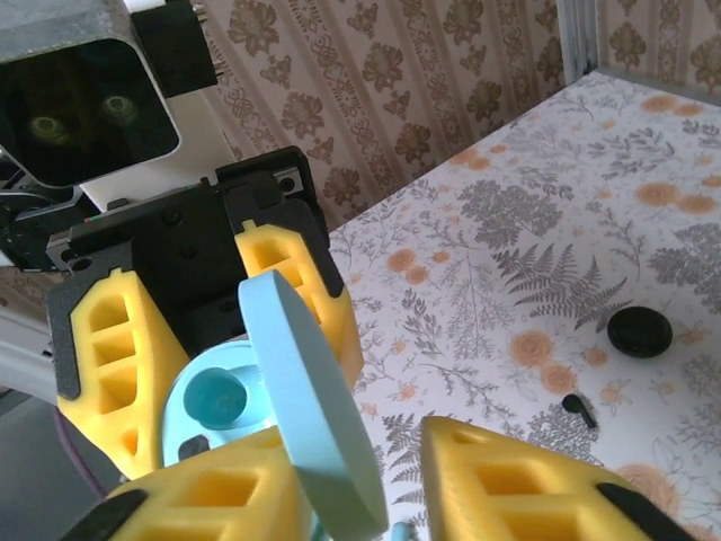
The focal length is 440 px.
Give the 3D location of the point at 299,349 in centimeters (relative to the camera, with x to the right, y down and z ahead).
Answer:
(-1.1, 1.3, 7.4)

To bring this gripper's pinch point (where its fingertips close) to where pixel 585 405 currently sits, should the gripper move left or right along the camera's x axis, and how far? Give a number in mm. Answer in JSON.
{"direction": "right", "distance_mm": 190}

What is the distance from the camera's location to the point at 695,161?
499 mm

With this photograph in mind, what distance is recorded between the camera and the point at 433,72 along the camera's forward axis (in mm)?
695

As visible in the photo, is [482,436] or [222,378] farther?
[222,378]

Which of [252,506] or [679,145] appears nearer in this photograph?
[252,506]

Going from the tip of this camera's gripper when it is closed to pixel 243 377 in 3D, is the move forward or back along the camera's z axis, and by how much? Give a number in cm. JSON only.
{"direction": "forward", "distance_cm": 2.4}

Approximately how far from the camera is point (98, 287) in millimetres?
130

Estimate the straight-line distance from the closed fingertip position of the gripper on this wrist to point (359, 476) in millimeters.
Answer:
20

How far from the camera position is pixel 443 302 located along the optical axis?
51.5 centimetres

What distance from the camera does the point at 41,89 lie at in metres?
0.102

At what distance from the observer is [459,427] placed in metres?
0.084

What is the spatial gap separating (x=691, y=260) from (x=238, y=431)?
1.551 feet

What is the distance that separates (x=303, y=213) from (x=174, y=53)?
0.191ft

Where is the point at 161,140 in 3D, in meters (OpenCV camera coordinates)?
(-0.059, -0.038, 0.127)

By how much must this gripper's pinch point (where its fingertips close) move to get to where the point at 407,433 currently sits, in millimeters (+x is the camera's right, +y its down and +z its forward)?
(41, 123, 333)

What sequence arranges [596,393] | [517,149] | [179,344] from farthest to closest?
[517,149] > [596,393] > [179,344]

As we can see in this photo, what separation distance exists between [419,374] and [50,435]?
1.893ft

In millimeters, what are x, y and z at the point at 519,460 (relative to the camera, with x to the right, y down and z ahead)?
(25, 31, 71)

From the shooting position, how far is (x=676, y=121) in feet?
1.817

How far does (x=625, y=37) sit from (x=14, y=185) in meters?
0.799

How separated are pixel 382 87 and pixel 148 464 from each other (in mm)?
668

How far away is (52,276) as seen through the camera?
650 mm

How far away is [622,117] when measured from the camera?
0.601 meters

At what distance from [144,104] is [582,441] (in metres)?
0.387

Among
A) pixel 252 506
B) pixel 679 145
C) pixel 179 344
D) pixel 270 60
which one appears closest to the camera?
pixel 252 506
